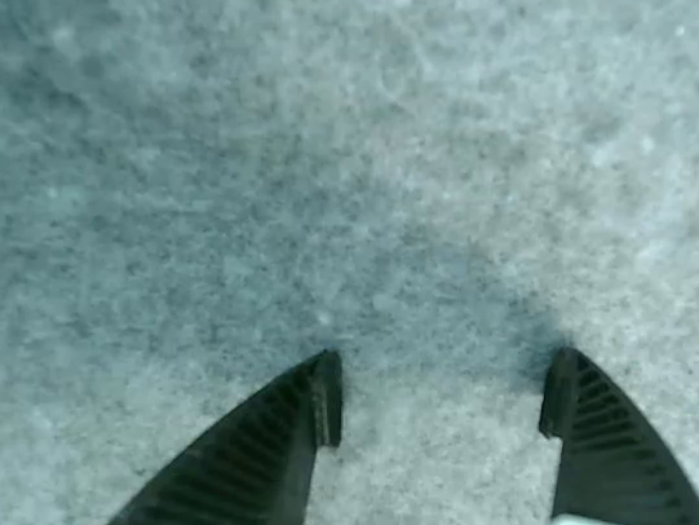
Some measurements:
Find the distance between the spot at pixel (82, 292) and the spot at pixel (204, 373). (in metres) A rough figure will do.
0.03 m
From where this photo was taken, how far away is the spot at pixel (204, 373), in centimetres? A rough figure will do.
12 cm
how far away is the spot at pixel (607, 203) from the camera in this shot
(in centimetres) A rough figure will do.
10 cm
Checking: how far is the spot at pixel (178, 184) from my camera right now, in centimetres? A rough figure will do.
11 cm
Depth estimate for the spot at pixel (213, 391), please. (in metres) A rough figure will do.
0.12 m
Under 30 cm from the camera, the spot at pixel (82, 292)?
Yes
